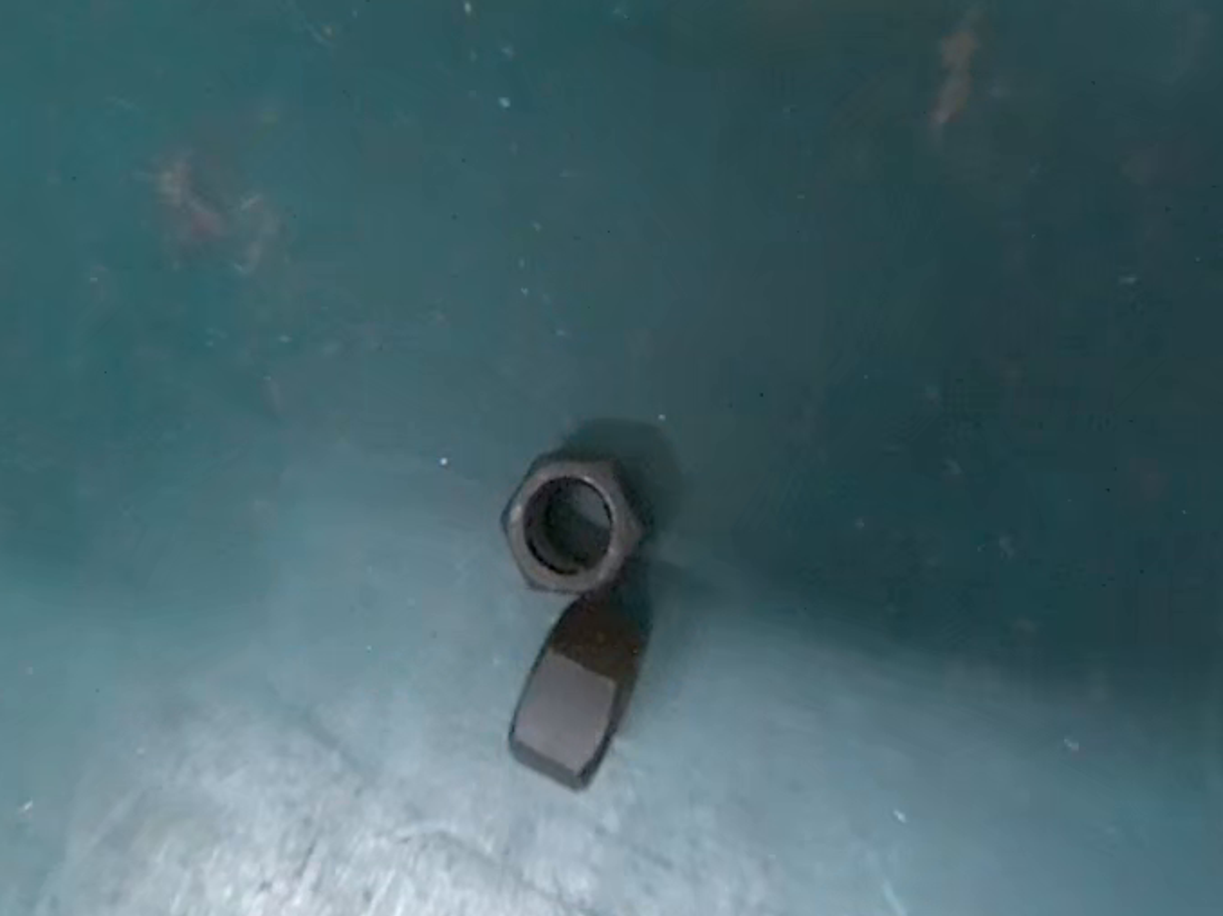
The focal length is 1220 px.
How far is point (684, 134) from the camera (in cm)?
17.7
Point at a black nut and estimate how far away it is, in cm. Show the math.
Location: (578, 522)
Endpoints: (505, 524), (643, 524)
Span in pixels = 643 − 505 = 138 px
Actual span ≈ 2.0 cm
Distance from the camera = focal length × actual span ÷ span in pixels = 1220 × 2.0 ÷ 138 = 17.7 cm
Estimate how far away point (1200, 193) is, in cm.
16.6
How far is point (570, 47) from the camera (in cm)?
17.9
